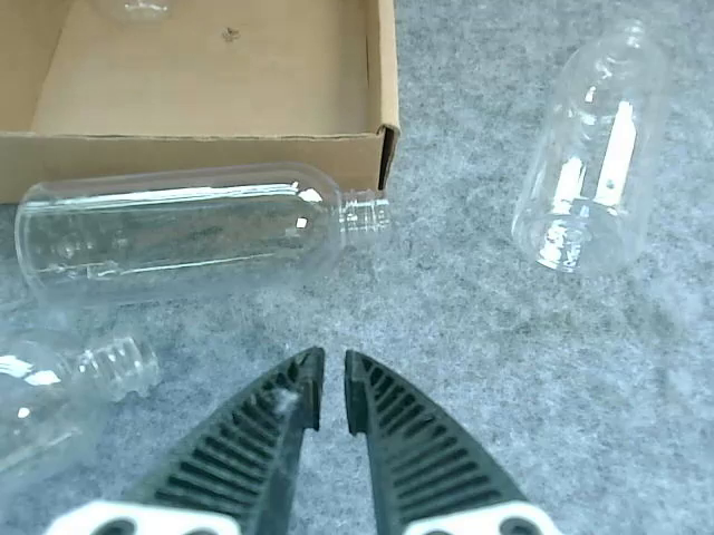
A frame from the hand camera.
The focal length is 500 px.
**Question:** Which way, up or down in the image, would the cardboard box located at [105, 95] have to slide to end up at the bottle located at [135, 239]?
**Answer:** down

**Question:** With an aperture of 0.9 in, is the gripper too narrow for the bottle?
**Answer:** yes

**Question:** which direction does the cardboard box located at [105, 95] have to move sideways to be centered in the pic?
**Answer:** right

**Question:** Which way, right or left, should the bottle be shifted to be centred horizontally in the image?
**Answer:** right

